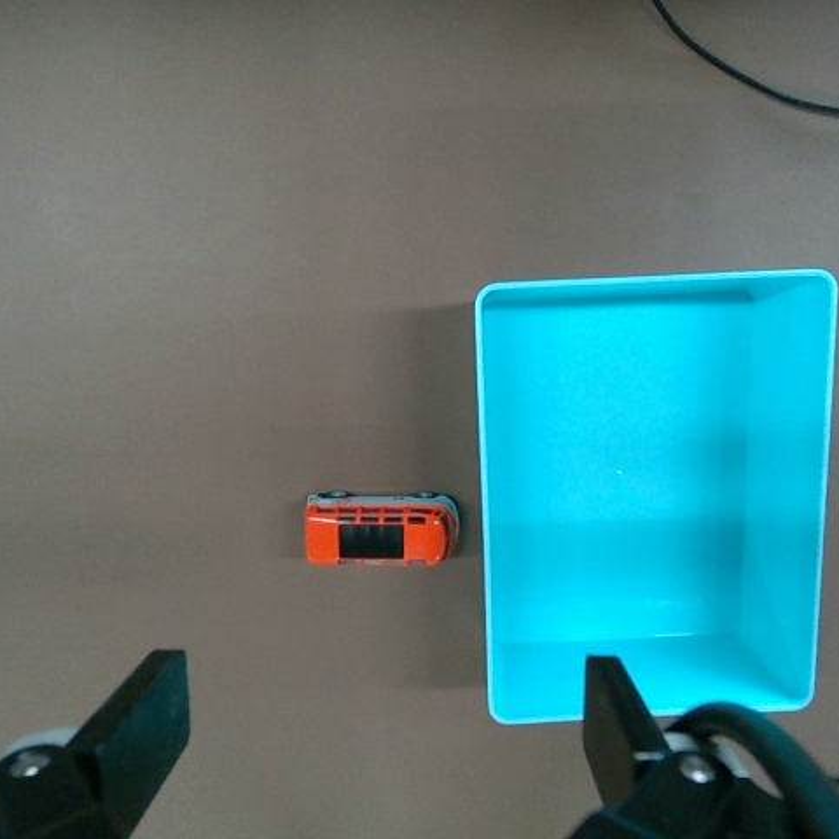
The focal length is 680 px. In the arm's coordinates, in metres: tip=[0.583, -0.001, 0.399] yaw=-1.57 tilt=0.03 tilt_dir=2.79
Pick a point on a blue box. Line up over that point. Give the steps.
Blue box: at (654, 409)
Where the gripper would land: (423, 423)
Error right in the image ≈ 0.191 m
Error up in the image ≈ 0.010 m
Image right, in the arm's axes = (cos(yaw), sin(yaw)) = (cos(-1.57), sin(-1.57)) = (0.001, -1.000)
Image up, in the arm's axes = (-sin(yaw), cos(yaw)) = (1.000, 0.001)
Move = error right × image right + error up × image up = 0.191 × (0.001, -1.000) + 0.010 × (1.000, 0.001) = (0.010, -0.191) m
Target = tip + move = (0.583, -0.001) + (0.010, -0.191) = (0.593, -0.192) m
Length of the move = √(0.010² + (-0.191)²) = 0.191 m
Lined up already (within 0.02 m)? 0.191 ≥ 0.02, so no
